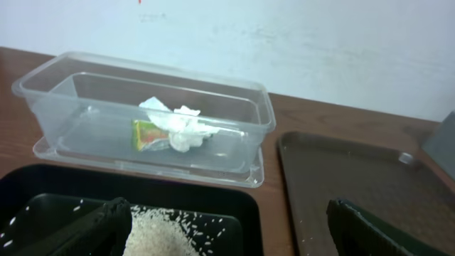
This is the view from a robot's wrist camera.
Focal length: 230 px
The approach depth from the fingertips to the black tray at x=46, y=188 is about 5.5 in.
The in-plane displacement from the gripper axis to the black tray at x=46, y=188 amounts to 8.4 in to the left and 4.3 in down.
